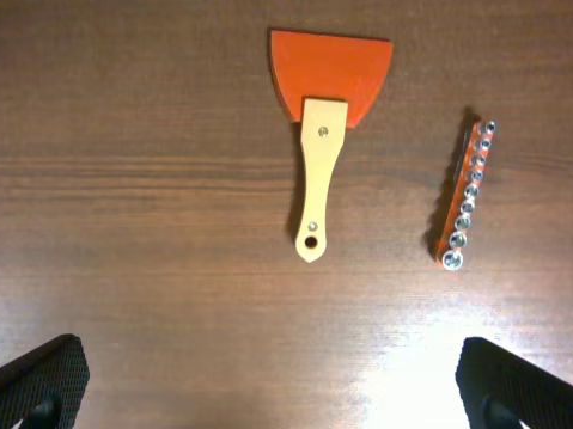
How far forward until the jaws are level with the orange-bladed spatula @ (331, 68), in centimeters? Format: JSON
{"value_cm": 25.8}

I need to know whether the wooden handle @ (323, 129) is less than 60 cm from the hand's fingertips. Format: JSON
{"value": true}

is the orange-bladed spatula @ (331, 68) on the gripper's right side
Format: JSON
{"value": true}

